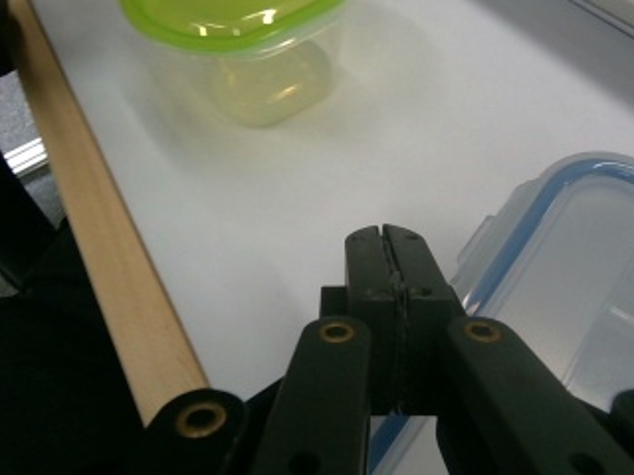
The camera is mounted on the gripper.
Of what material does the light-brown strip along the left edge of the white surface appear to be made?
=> The strip appears to be made of wood.
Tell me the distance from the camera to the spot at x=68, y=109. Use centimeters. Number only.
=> 25.0
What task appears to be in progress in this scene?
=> A gripper appears to be positioned over a white surface, possibly to handle the containers there.
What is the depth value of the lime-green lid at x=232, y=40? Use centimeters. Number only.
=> 16.9
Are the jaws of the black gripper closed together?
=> Yes, they are closed.
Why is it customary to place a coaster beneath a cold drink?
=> A coaster protects the table from moisture that condenses on the outside of the glass.
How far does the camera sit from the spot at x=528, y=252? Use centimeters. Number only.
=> 17.4
